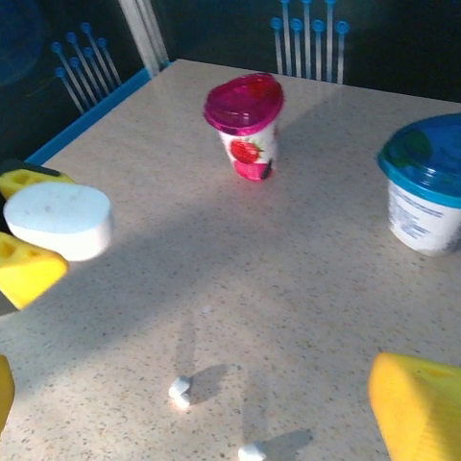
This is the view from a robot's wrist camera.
Sweeping the pink-lidded cup at [246, 125] away from the blue-lidded cup at [437, 182] means moving it which way in the image, left or right? Left.
When the pink-lidded cup at [246, 125] is pulled away from the blue-lidded cup at [437, 182], which side of the pink-lidded cup at [246, 125] goes last, left or right? Right.
If a claw at its widest opening fit the white charging case at [61, 220] with no room to spare, could it pick up the pink-lidded cup at [246, 125]? No.
